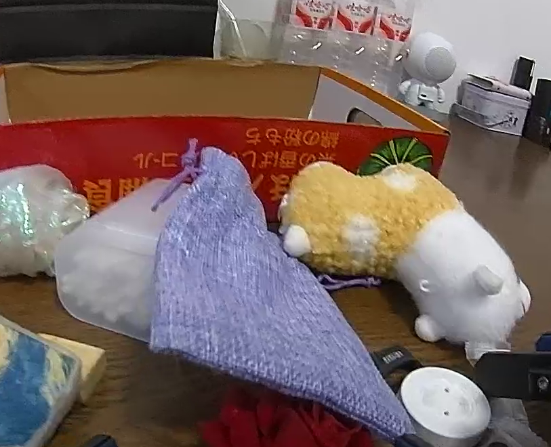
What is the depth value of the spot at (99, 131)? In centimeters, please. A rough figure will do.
25cm
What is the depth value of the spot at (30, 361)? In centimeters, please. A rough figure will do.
16cm
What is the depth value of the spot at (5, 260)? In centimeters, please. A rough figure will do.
21cm
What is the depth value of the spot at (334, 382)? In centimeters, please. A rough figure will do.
15cm
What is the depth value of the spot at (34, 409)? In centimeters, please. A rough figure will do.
15cm
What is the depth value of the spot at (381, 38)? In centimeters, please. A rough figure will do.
68cm
